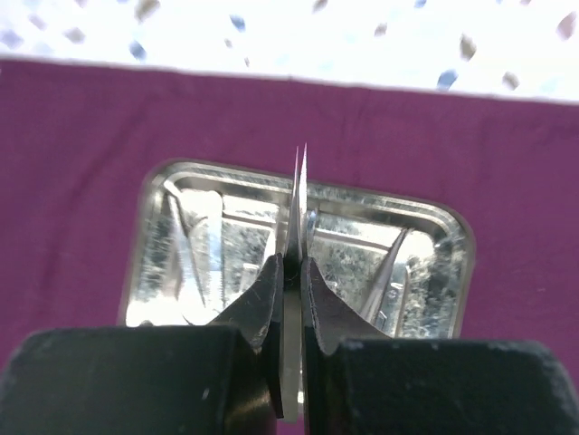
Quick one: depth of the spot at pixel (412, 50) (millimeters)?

258 millimeters

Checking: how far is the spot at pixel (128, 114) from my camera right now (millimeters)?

283 millimeters

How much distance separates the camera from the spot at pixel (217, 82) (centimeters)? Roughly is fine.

27 centimeters

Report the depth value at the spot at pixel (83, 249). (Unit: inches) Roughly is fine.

11 inches

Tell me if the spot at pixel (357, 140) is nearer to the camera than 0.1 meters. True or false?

false

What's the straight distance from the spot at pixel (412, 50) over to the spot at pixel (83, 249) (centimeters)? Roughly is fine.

30 centimeters

